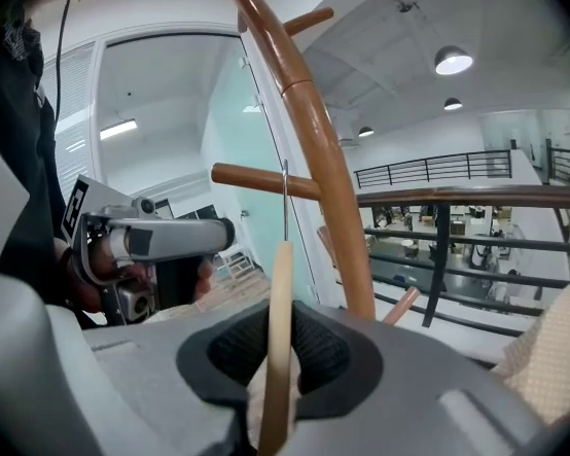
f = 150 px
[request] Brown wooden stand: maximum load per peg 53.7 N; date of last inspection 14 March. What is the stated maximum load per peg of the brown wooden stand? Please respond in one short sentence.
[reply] The stated maximum load per peg is 53.7 N.
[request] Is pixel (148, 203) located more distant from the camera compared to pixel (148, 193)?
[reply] no
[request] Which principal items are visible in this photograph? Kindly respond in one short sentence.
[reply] The photograph shows a brown wooden stand with pegs, a pale wooden piece with a thin metal rod, a hand-held device, a black railing, a glass door and ceiling lamps.
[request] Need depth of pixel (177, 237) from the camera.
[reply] Its depth is about 0.10 meters.
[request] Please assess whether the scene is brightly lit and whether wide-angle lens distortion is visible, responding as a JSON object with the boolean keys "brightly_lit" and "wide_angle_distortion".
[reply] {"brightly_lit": true, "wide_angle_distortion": true}
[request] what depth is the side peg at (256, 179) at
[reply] About 0.11 meters from the camera.
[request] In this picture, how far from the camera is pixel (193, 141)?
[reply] I'd say 3.21 meters.
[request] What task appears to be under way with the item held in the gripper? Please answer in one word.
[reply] Hanging
